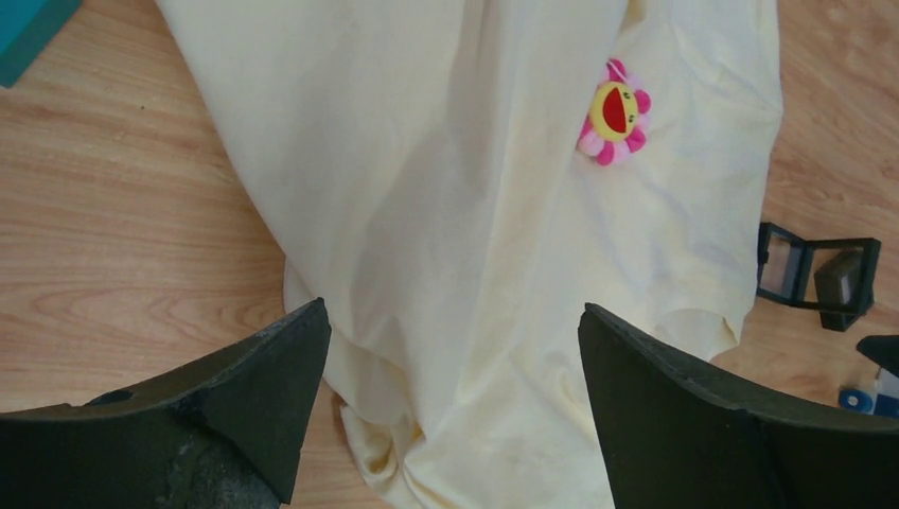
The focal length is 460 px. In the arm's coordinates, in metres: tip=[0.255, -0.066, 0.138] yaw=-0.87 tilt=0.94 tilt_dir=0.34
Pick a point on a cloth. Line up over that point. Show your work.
Cloth: pixel (398, 108)
Going straight down, the gripper lands at: (376, 287)
Gap right in the picture ≈ 0.019 m
Gap up in the picture ≈ 0.097 m
Picture right, in the arm's axes = (cos(yaw), sin(yaw)) = (cos(-0.87), sin(-0.87)) = (0.645, -0.764)
Picture up, in the arm's axes = (-sin(yaw), cos(yaw)) = (0.764, 0.645)
Move = gap right × picture right + gap up × picture up = 0.019 × (0.645, -0.764) + 0.097 × (0.764, 0.645) = (0.086, 0.048) m
Target = tip + move = (0.255, -0.066) + (0.086, 0.048) = (0.341, -0.018) m
Distance to move = √(0.086² + 0.048²) = 0.098 m
Lined up before the move (within 0.02 m)? 0.098 ≥ 0.02, so no
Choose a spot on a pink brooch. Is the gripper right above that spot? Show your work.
Pink brooch: pixel (613, 133)
Going straight down, the gripper lands at: (376, 287)
Gap right in the picture ≈ 0.169 m
Gap up in the picture ≈ 0.099 m
Picture right, in the arm's axes = (cos(yaw), sin(yaw)) = (cos(-0.87), sin(-0.87)) = (0.645, -0.764)
Picture up, in the arm's axes = (-sin(yaw), cos(yaw)) = (0.764, 0.645)
Move = gap right × picture right + gap up × picture up = 0.169 × (0.645, -0.764) + 0.099 × (0.764, 0.645) = (0.185, -0.065) m
Target = tip + move = (0.255, -0.066) + (0.185, -0.065) = (0.440, -0.131) m
Distance to move = √(0.185² + (-0.065)²) = 0.196 m
Lined up (within 0.02 m)? 0.196 ≥ 0.02, so no
